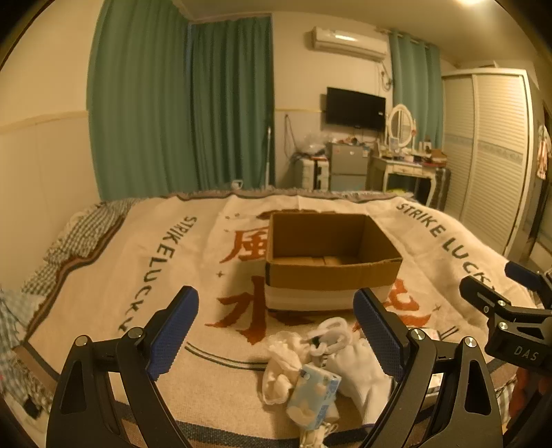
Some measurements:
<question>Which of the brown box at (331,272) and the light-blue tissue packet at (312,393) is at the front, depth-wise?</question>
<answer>the light-blue tissue packet</answer>
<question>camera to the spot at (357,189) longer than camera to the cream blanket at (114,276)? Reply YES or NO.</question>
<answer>YES</answer>
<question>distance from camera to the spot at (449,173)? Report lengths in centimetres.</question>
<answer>184.8 centimetres</answer>
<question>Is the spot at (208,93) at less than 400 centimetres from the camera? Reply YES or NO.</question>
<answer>YES</answer>
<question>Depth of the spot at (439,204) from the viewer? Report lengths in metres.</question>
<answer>2.019 metres</answer>
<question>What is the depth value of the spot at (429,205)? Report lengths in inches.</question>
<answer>80.2 inches</answer>
